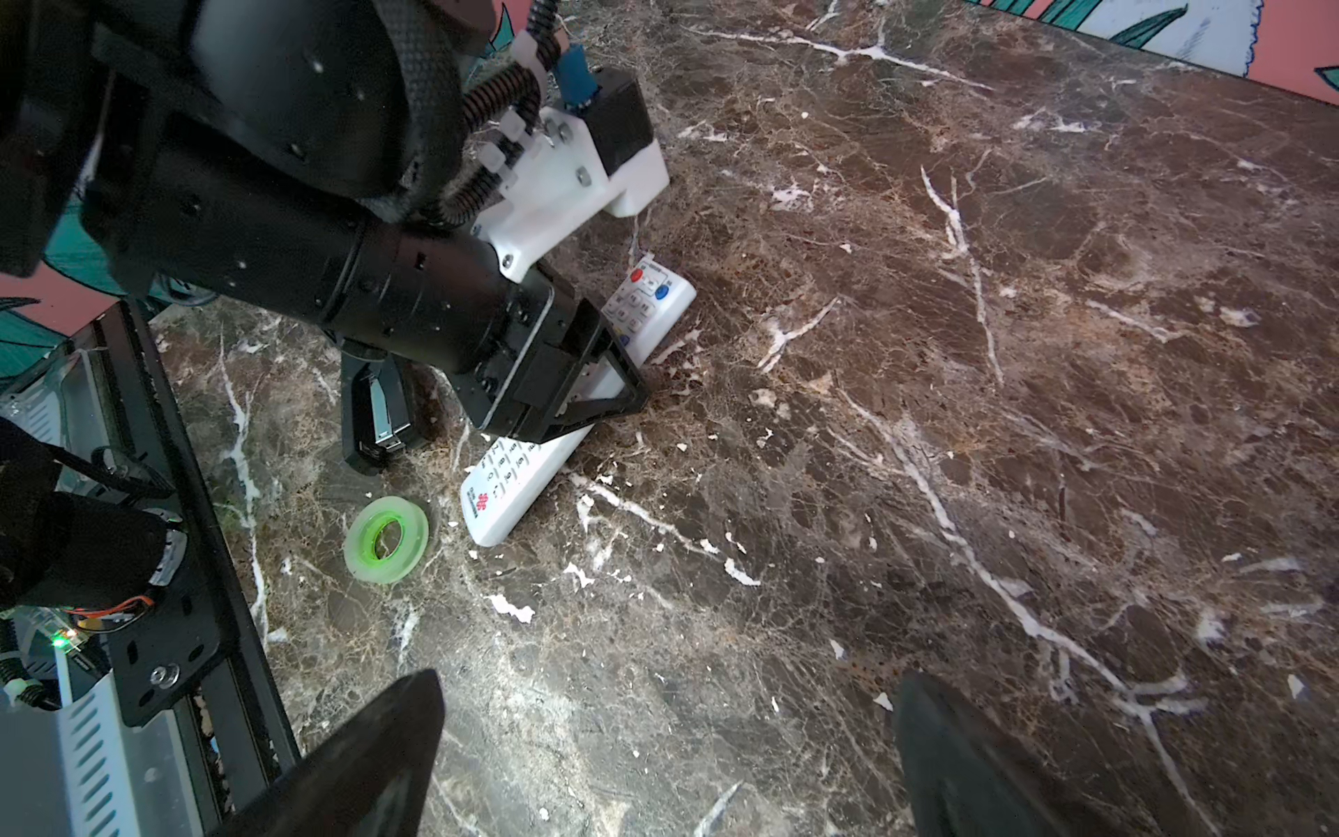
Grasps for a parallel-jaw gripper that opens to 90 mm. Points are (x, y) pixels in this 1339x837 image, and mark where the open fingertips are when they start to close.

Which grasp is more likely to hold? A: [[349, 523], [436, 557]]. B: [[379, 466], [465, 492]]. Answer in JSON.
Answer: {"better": "A", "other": "misses"}

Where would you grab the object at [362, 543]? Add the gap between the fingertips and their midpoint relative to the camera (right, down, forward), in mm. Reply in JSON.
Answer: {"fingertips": [[364, 600], [415, 485]], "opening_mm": 72, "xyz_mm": [-179, 66, 307]}

